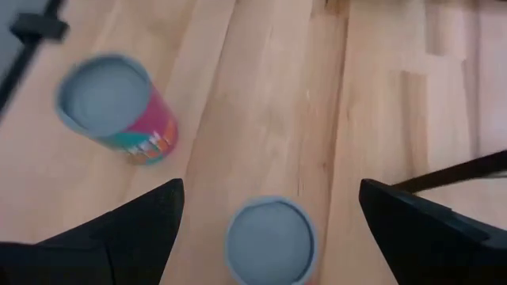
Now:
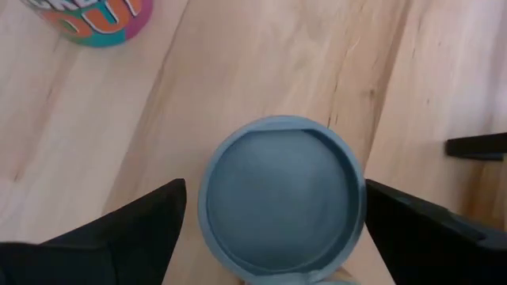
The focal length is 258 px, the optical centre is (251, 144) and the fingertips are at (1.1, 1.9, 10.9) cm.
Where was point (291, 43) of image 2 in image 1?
[265, 142]
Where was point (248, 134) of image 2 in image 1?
[246, 209]
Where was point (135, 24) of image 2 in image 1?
[169, 149]
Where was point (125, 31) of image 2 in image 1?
[163, 153]
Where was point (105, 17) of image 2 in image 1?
[153, 149]
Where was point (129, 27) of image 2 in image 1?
[166, 151]
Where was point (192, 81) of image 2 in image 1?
[206, 176]
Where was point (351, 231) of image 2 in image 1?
[309, 265]
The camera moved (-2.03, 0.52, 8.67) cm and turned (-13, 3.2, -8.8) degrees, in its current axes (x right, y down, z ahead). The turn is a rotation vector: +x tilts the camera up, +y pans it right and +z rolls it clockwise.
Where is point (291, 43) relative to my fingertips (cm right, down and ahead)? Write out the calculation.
Same point in image 1: (265, 142)
Lens distortion: small
Corrected for the turn = (265, 142) rotated by (13, -3.2, 8.8) degrees = (255, 84)
Shift in y = 84 − 43 = 41 px
Pixels from centre = 84 − 144 = -60 px
Depth = (focal length × move down − pixels from centre × move ahead) ÷ shift = (258 × 0.52 − (-60) × 8.67) ÷ 41 = (134.16 − (-520.2)) ÷ 41 = 654.36 ÷ 41 = 16.0 cm
Right of the camera = (x − centre x) × depth ÷ focal length = (291 − 251) × 16.0 ÷ 258 = 2.5 cm
Down from the camera = (y − centre y) × depth ÷ focal length = (43 − 144) × 16.0 ÷ 258 = -6.3 cm
Offset = (right, down, depth) − fingertips = (2.5, -6.3, 16.0) − (1.1, 1.9, 10.9) = (1.4, -8.2, 5.1) cm
Between the fingers? no
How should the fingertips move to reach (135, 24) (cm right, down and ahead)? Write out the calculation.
Same point in image 1: (169, 149)
Lens distortion: small
Corrected for the turn = (169, 149) rotated by (13, -3.2, 8.8) degrees = (155, 75)
Shift in y = 75 − 24 = 51 px
Pixels from centre = 75 − 144 = -69 px
Depth = (focal length × move down − pixels from centre × move ahead) ÷ shift = (258 × 0.52 − (-69) × 8.67) ÷ 51 = (134.16 − (-598.23)) ÷ 51 = 732.39 ÷ 51 = 14.4 cm
Right of the camera = (x − centre x) × depth ÷ focal length = (135 − 251) × 14.4 ÷ 258 = -6.5 cm
Down from the camera = (y − centre y) × depth ÷ focal length = (24 − 144) × 14.4 ÷ 258 = -6.7 cm
Offset = (right, down, depth) − fingertips = (-6.5, -6.7, 14.4) − (1.1, 1.9, 10.9) = (-7.6, -8.6, 3.5) cm
Between the fingers? no
